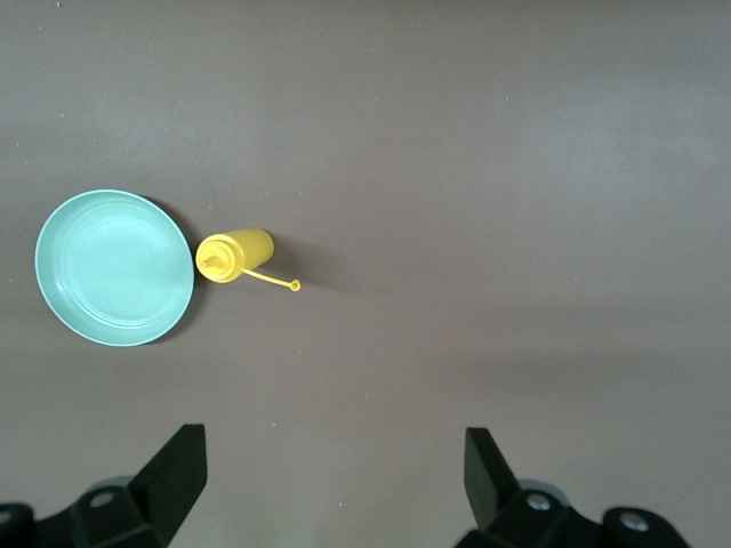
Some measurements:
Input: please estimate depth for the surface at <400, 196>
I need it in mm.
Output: The depth is 554 millimeters.
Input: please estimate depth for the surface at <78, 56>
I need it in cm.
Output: 53.1 centimeters from the camera.
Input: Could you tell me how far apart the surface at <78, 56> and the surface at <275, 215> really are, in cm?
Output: That's roughly 30.3 centimeters.
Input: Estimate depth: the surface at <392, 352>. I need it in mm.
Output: Close to 588 millimeters.
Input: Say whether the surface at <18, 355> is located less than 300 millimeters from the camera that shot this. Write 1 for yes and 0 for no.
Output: 0
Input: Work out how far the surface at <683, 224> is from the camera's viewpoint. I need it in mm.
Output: Its depth is about 557 millimeters.
